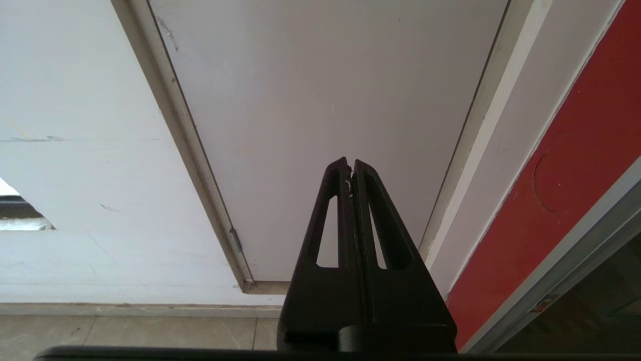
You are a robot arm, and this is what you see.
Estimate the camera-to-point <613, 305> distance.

67.8 centimeters

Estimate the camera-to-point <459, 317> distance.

95.3 centimeters

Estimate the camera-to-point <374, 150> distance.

65.9 centimeters

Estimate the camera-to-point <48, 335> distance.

121.4 centimeters

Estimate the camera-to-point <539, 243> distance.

58.7 centimeters

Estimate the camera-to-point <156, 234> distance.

84.9 centimeters

